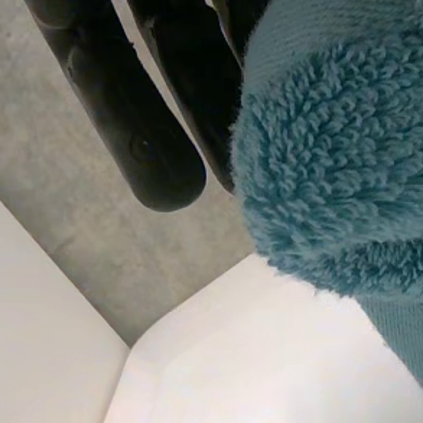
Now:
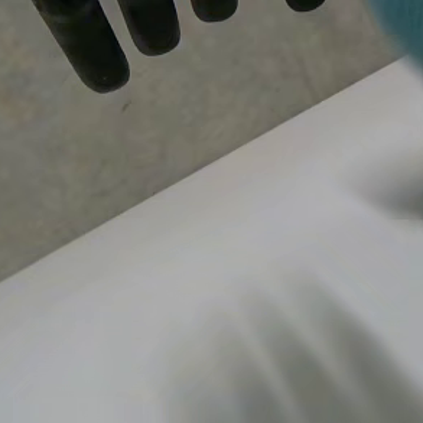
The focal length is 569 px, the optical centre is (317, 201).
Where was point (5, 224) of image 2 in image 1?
[231, 215]
